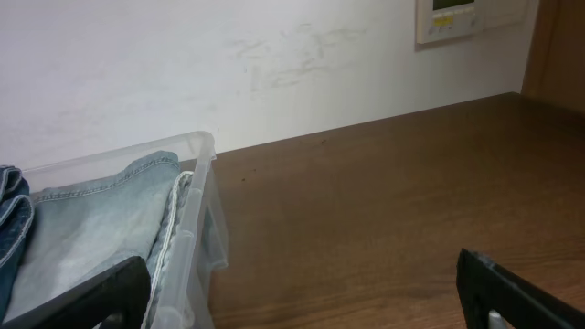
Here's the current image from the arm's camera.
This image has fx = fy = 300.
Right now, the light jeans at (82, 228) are 11.3 inches from the gripper tips.
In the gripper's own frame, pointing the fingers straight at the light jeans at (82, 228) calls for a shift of 8.2 inches left and 4.3 inches down.
